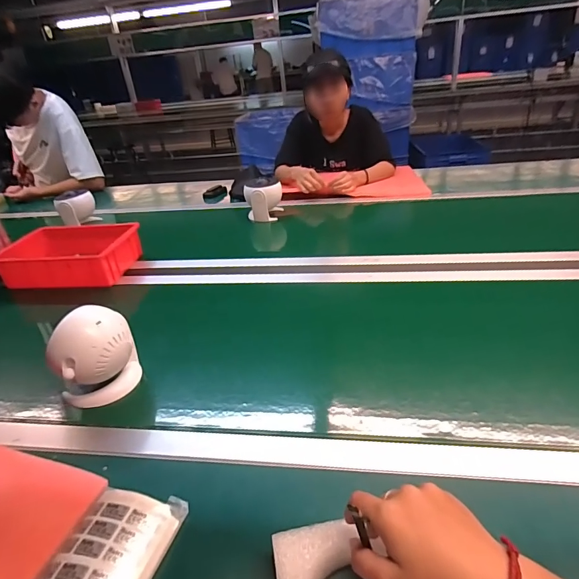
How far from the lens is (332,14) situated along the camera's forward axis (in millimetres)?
2079

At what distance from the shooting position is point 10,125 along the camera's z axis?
1597 mm

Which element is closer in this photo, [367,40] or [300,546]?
[300,546]

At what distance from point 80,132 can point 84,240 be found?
856 mm

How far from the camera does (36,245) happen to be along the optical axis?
3.261 feet

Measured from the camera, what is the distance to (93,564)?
37.1 centimetres

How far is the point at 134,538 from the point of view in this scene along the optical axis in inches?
15.52

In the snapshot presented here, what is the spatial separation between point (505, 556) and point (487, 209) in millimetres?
1336

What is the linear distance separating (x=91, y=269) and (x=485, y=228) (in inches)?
50.88

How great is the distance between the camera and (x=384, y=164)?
141.5 centimetres

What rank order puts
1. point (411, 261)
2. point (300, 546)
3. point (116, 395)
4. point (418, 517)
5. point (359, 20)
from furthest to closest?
1. point (359, 20)
2. point (411, 261)
3. point (116, 395)
4. point (300, 546)
5. point (418, 517)

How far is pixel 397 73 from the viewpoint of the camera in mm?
2131

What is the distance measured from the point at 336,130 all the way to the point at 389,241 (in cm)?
46.6

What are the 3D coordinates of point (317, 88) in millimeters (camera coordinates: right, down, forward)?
(98, -700, 1360)

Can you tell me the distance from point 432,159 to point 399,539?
8.763ft

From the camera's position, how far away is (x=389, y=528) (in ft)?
0.937

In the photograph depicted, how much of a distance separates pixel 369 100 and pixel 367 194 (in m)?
1.190

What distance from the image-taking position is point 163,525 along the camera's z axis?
0.412m

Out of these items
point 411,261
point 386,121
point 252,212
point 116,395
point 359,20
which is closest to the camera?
point 116,395

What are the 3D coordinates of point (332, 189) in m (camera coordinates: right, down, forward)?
(0.145, -0.333, 1.303)

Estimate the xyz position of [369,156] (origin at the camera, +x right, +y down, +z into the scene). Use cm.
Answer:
(31.5, -52.0, 152.8)

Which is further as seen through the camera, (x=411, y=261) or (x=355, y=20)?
(x=355, y=20)

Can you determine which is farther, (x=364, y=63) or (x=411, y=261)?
(x=364, y=63)
